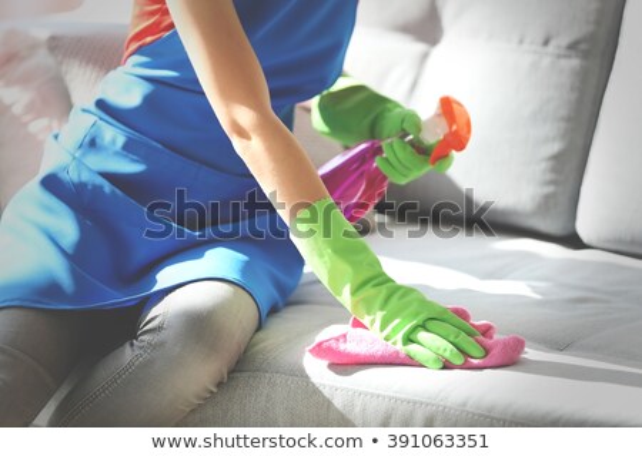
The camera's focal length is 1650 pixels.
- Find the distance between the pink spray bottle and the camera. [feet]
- It's about 7.4 ft away.
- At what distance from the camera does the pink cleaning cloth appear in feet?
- Around 6.2 ft.
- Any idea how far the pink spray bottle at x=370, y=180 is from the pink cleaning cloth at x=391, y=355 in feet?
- approx 1.4 ft
